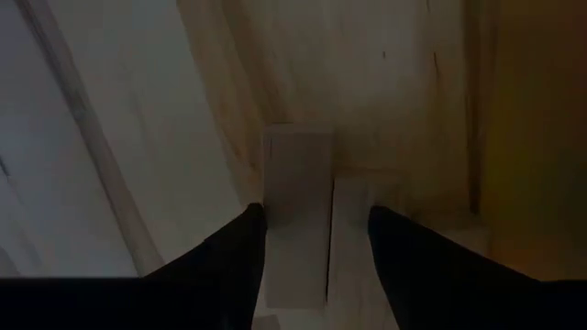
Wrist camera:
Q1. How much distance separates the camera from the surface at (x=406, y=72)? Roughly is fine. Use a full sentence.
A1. Judging by eye, the surface at (x=406, y=72) is 10 cm from the camera.

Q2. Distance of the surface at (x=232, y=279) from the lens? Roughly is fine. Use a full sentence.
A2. The estimated depth of the surface at (x=232, y=279) from the camera is 6 cm.

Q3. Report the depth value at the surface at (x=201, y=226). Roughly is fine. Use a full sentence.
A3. Judging by eye, the surface at (x=201, y=226) is 12 cm from the camera.

